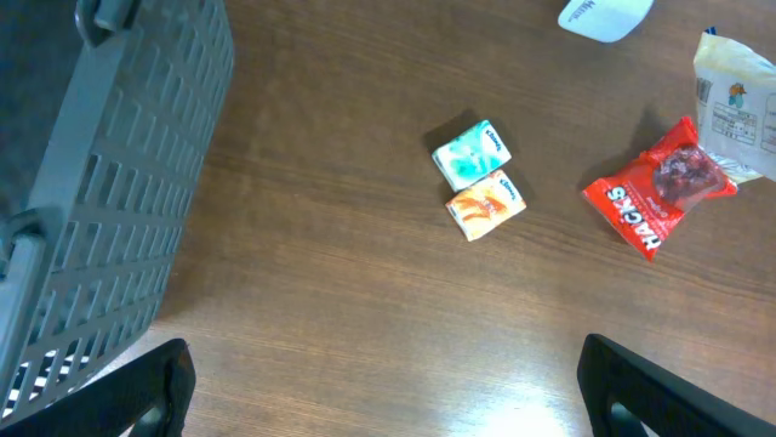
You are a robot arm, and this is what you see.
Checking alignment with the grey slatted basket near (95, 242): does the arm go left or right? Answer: left
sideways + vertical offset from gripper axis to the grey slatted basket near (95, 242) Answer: 168 mm to the left; 38 mm down
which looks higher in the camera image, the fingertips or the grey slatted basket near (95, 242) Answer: the grey slatted basket near (95, 242)
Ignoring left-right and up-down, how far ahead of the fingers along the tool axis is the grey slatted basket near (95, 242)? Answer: around 124 mm
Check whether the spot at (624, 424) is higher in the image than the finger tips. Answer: no
